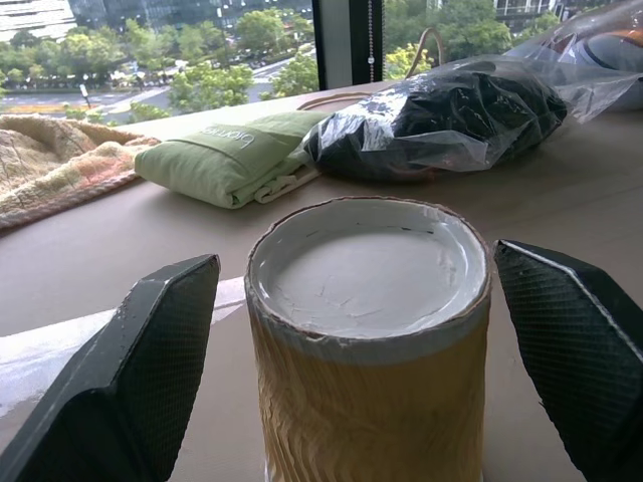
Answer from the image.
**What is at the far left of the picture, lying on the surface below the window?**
It is a piece of beige, woven-looking fabric with a thick edge.

**Assess if the spot at pixel (x=360, y=184) is at a larger distance from the camera than the lone cup near (x=368, y=340). Answer yes or no.**
Yes.

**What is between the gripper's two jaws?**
A brown cylinder with a pale top

**Any idea how far the lone cup near (x=368, y=340) is from the spot at pixel (x=572, y=386), in centimeters? Round it.**
~4 cm.

**Distance of the spot at pixel (x=335, y=329) relative to the spot at pixel (x=463, y=282), in centimeters? Round it.**
~3 cm.

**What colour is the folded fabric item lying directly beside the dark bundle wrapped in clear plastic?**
Green

